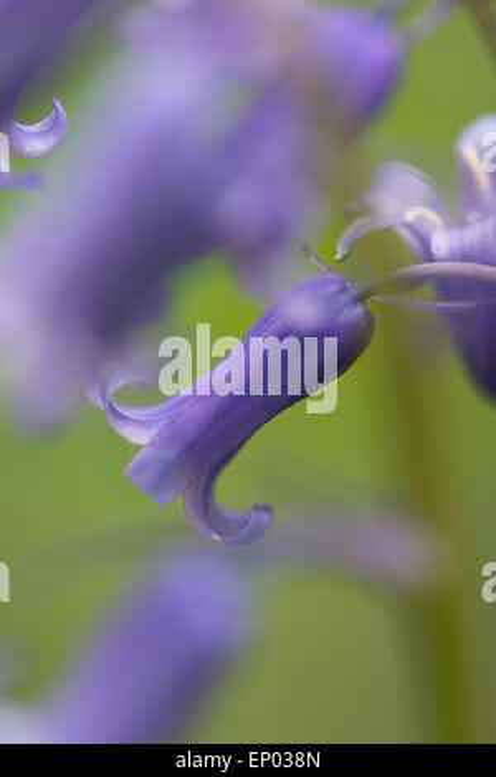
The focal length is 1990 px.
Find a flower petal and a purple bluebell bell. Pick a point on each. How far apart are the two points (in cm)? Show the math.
Flower petal: pixel (405, 207), depth ≈ 11.6 cm
Purple bluebell bell: pixel (237, 400), depth ≈ 11.0 cm
Difference across the image ≈ 1.5 cm
Depth difference = 11.6 − 11.0 = 0.6 cm
Straight-line distance = √(difference across the image² + depth difference²) = √(1.5² + 0.6²) = 1.6 cm
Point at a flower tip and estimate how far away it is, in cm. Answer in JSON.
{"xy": [40, 134], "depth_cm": 11.2}
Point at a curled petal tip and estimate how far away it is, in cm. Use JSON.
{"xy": [220, 516], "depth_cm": 10.9}
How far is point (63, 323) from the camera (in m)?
0.173
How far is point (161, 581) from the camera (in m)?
0.172
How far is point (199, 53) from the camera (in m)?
0.161
